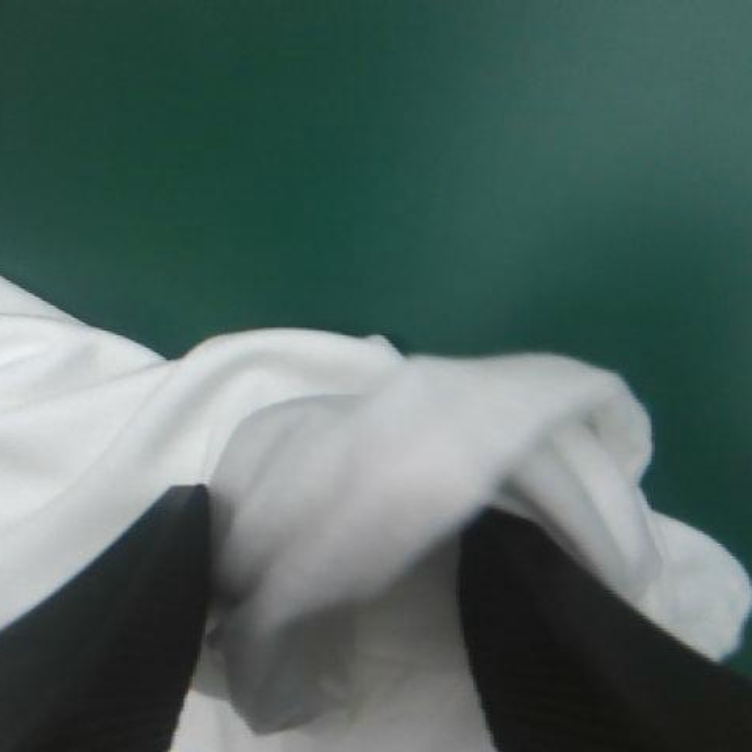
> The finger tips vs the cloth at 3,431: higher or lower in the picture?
Lower
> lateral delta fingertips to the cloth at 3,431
Left 7.0 cm
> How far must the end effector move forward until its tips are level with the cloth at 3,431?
~4.3 cm
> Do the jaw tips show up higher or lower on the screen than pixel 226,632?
Higher
